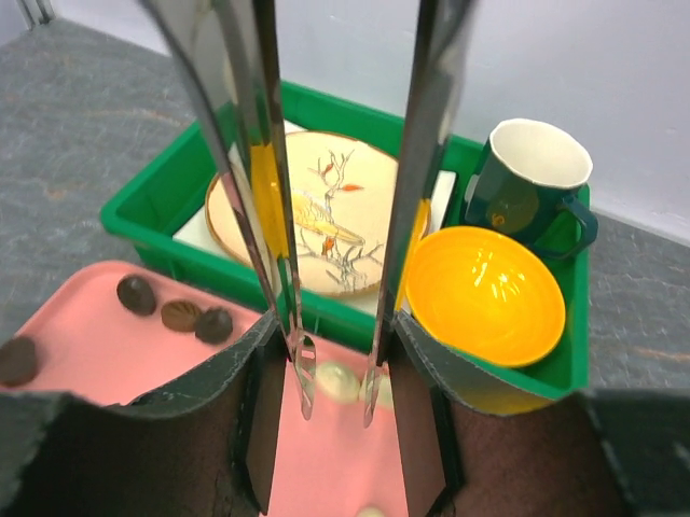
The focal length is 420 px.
Starting at the cream-white round chocolate at [336, 379] in the picture, which horizontal direction leads away from the dark green cup, left or right?
left
If the photo is cropped starting at the lower edge, would the dark chocolate at [135, 293] be removed before the cream-white round chocolate at [336, 379]?
no
Seen from the camera, does reaching the dark green cup from its right put the hand between the dark chocolate at [135, 293] and the dark green cup?
no
With y measured upward from the image's bottom edge, is the y of the cream-white round chocolate at [336, 379] greater than the y of the dark green cup?
no
From the camera's view, if a tape measure were pulled out from the gripper to reach the dark chocolate at [135, 293], which way would it extend, left or right?
left
Is the horizontal gap from the orange-yellow bowl at [482, 295] to the right edge bigger than half the image width?
no
